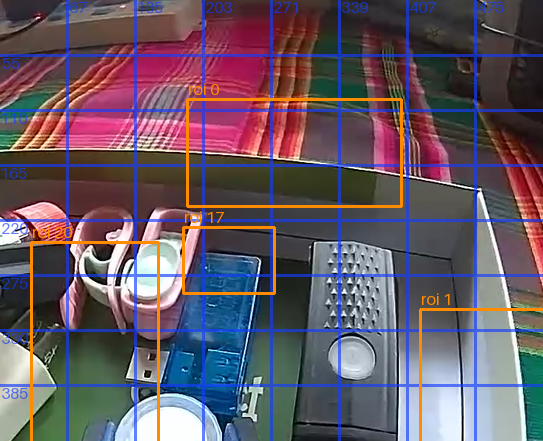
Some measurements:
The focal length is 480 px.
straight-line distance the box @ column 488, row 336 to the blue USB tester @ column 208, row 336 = 0.08 m
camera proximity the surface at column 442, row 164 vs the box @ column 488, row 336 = the box @ column 488, row 336
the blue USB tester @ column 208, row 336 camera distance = 0.13 m
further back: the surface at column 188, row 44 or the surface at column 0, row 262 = the surface at column 188, row 44
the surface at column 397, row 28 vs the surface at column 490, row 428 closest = the surface at column 490, row 428
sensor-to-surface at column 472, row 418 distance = 0.13 m
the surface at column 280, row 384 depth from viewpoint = 0.14 m
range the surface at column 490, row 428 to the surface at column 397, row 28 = 0.36 m
